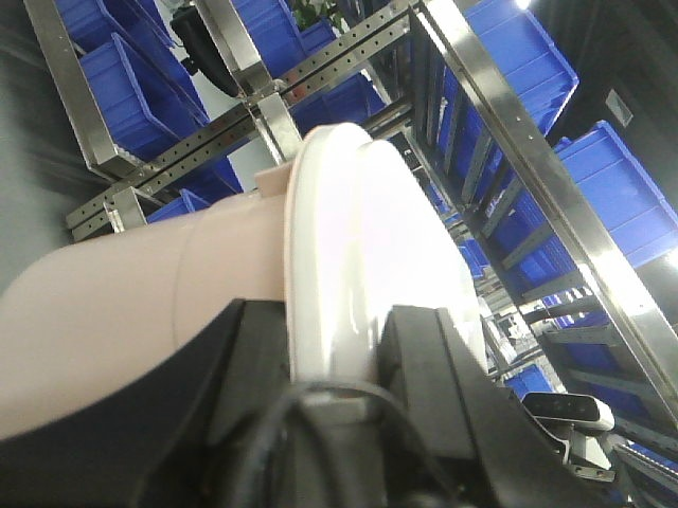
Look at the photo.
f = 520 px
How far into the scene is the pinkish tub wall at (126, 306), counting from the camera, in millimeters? Depth: 135 millimeters.
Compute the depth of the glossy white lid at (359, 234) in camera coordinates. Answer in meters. Depth: 0.115 meters.
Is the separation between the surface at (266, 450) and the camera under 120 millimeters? Yes
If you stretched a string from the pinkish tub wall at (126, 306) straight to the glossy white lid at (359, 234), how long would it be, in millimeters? Just about 64 millimeters.
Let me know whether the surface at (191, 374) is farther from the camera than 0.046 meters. Yes
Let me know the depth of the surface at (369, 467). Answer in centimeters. 8.7 centimeters.
